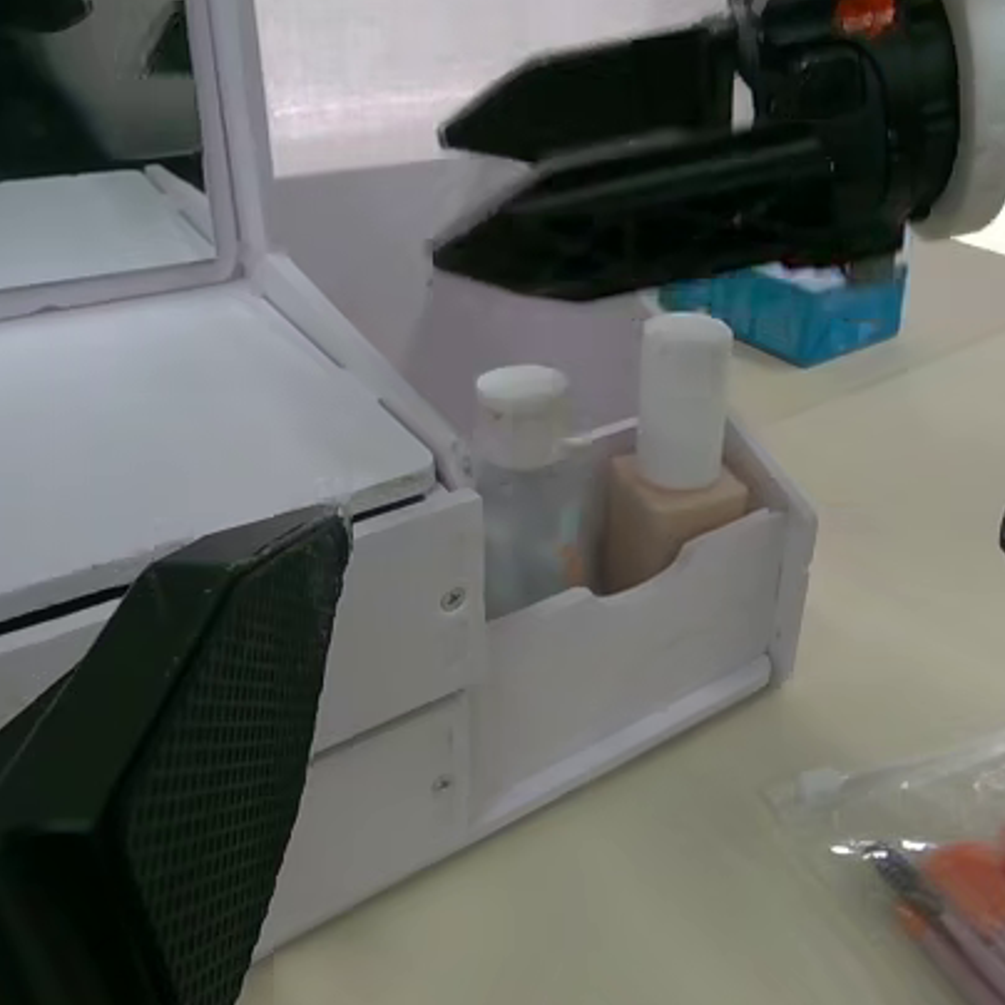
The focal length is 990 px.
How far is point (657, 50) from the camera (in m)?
0.247
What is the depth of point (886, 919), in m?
0.240
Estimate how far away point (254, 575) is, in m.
0.077
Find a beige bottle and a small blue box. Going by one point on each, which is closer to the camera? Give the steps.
Beige bottle: pixel (672, 488), depth ≈ 27.8 cm
Small blue box: pixel (809, 319), depth ≈ 52.3 cm
Comparison: 27.8 < 52.3
Closer to the camera: beige bottle
